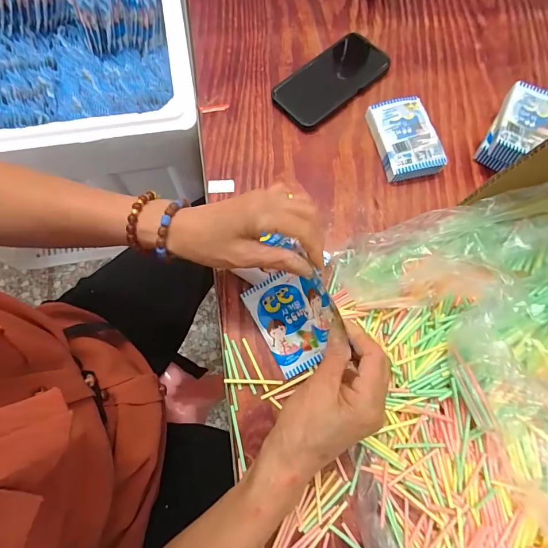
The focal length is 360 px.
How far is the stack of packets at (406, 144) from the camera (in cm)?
46.8
